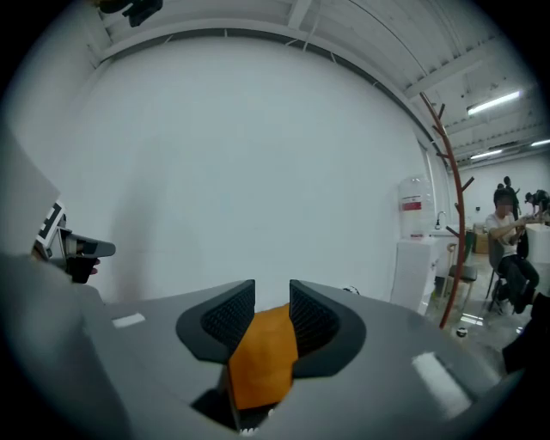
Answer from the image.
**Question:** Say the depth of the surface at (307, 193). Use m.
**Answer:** approx. 0.576 metres

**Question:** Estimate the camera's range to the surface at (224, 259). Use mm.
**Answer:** approx. 474 millimetres

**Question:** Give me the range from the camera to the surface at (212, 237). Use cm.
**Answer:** approx. 46.6 centimetres

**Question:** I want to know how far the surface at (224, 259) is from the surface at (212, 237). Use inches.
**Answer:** approx. 3.8 inches

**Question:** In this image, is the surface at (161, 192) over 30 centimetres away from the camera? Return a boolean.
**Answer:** true

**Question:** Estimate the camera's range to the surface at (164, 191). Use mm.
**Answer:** approx. 422 millimetres

